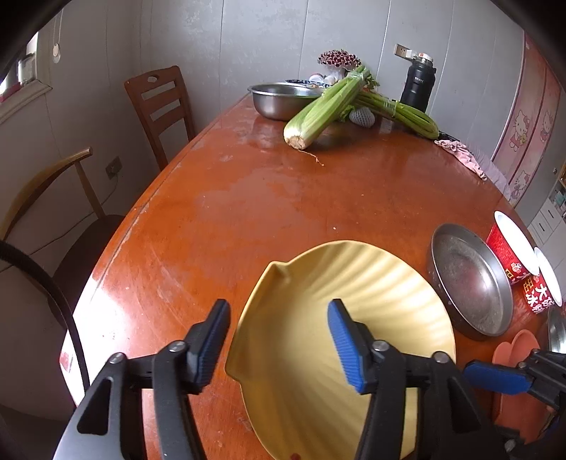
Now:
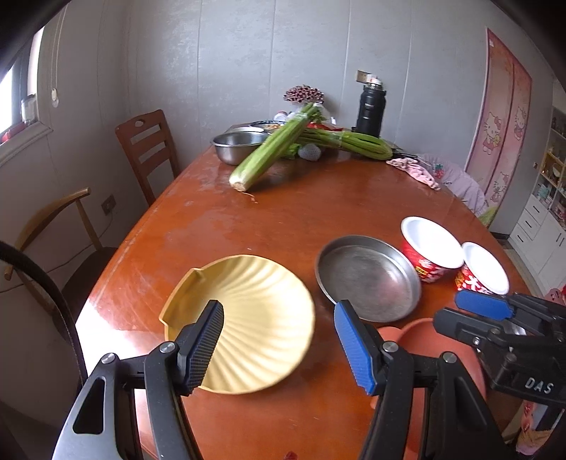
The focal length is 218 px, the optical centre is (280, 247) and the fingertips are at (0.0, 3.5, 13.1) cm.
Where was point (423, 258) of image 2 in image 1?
[517, 261]
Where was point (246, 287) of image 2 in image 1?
[351, 291]
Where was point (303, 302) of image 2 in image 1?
[438, 316]
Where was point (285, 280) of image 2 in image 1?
[410, 280]
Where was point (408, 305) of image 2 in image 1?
[501, 312]
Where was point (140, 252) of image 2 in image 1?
[158, 225]
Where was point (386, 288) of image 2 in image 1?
[481, 292]
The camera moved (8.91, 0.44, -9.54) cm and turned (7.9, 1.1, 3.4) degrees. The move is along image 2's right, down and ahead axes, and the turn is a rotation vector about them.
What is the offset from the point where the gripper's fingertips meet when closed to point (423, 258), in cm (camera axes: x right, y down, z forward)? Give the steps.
In image 1: (517, 261)
Lens distortion: too large to triangulate
Estimated depth ≈ 23.5 cm
Right of the camera ≈ 18.2 cm
Down from the camera ≈ 1.4 cm
From the fingertips = (right, down, depth) - fingertips = (18.2, 1.4, 23.5) - (0.0, 3.5, 13.1) = (18.2, -2.1, 10.4) cm
Would closing now pinch that exact spot? no
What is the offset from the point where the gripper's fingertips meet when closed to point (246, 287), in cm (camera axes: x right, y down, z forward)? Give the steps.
In image 1: (351, 291)
Lens distortion: small
Corrected for the turn = (351, 291) rotated by (-7.9, -1.1, -3.4) degrees = (352, 319)
Disparity in x = 352 - 246 = 106 px
Pixels from centre = 352 - 280 = 72 px
Depth = (focal length × move right - pixels from centre × move ahead) / disparity = (218 × 8.91 - 72 × (-9.54)) / 106 = (1942.38 - (-686.88)) / 106 = 2629.26 / 106 = 24.8 cm
Right of the camera = (x - centre x) × depth / focal length = (246 - 280) × 24.8 / 218 = -3.9 cm
Down from the camera = (y - centre y) × depth / focal length = (287 - 247) × 24.8 / 218 = 4.6 cm
From the fingertips = (right, down, depth) - fingertips = (-3.9, 4.6, 24.8) - (0.0, 3.5, 13.1) = (-3.9, 1.1, 11.7) cm
Would closing now pinch that exact spot? no
